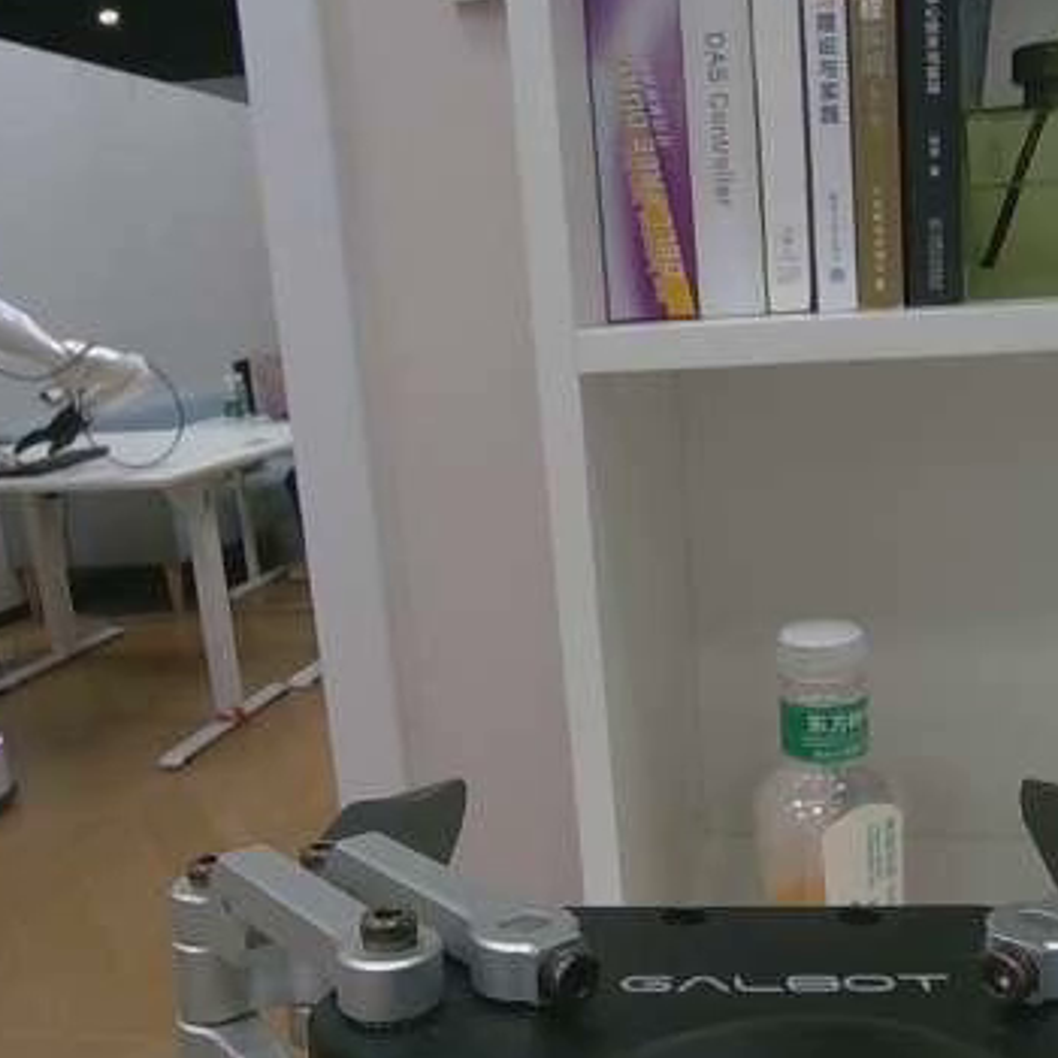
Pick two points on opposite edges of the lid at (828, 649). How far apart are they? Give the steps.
Actual span ≈ 3.9 cm
Opposite edges: (778, 649), (866, 649)
Apparent span = 866 - 778 = 88 px
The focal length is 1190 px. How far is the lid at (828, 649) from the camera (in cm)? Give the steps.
Distance = focal length · actual span / apparent span = 1190 · 3.9 / 88 = 52.7 cm
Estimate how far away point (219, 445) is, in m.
3.449
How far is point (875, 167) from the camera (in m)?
0.515
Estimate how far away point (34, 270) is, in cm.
435.3
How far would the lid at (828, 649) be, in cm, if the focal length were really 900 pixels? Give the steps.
Distance = focal length · actual span / apparent span = 900 · 3.9 / 88 = 39.9 cm
